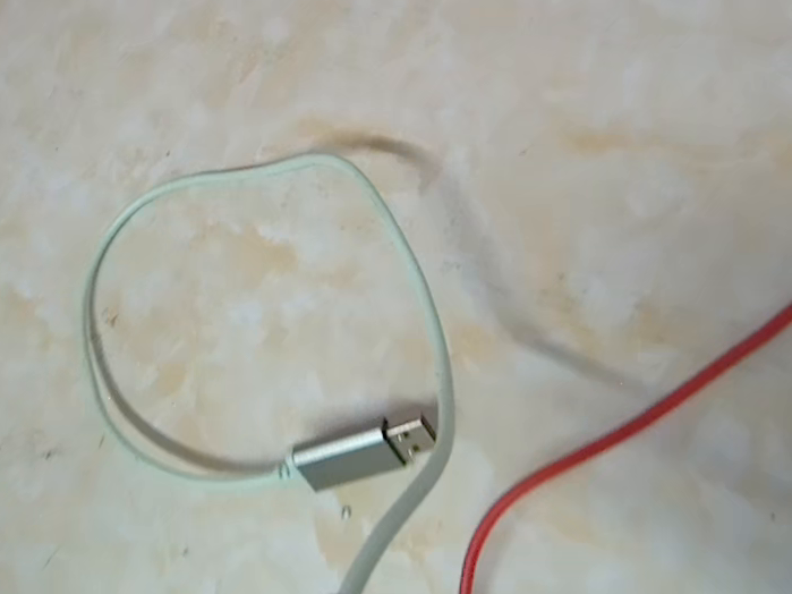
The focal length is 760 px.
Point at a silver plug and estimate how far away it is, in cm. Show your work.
Position in the image: (358, 451)
Edge pixels: (295, 474), (433, 430)
Apparent span = √((433 − 295)² + (474 − 430)²) = 145 px
Physical span ≈ 5.0 cm
Depth = focal length × physical span / apparent span = 760 × 5.0 / 145 = 26.2 cm
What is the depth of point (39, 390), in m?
0.344
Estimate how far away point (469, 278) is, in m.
0.252
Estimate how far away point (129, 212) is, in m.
0.354
